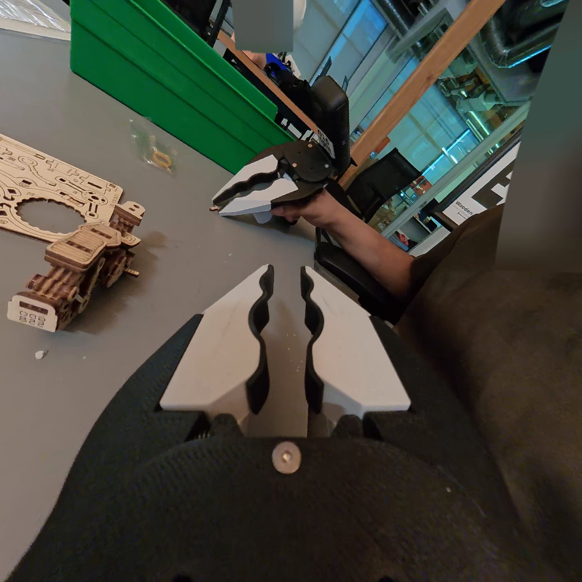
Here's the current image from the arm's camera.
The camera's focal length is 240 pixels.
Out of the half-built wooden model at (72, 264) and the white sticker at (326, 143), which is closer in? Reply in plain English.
The half-built wooden model is nearer.
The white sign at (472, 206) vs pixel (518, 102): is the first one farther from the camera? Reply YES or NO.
NO
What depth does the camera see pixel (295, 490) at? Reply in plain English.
It's about 45 mm away.
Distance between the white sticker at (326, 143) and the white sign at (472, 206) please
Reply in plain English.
Just about 551 mm.
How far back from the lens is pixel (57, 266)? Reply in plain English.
Depth: 110 mm.
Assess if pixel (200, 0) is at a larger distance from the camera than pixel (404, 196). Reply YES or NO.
NO
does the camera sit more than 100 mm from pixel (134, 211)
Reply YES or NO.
YES
